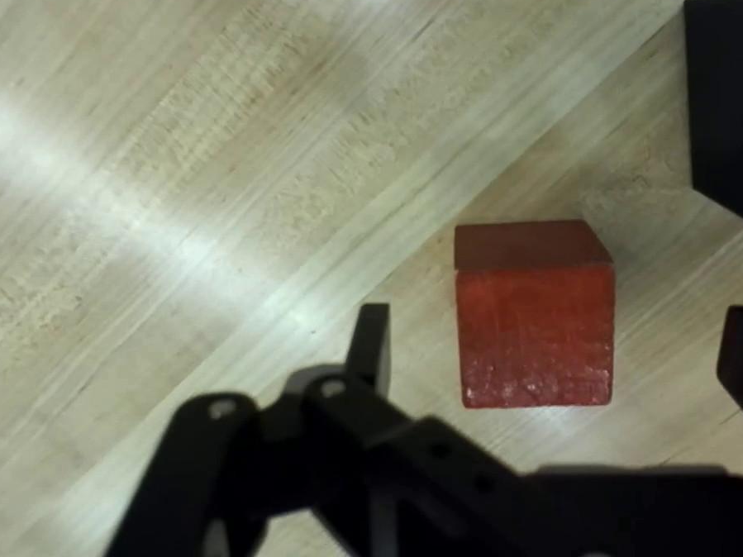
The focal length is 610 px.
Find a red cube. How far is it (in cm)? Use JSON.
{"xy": [535, 338], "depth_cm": 19.2}
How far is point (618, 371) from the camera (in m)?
0.253
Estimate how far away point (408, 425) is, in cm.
9.5
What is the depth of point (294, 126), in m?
0.225
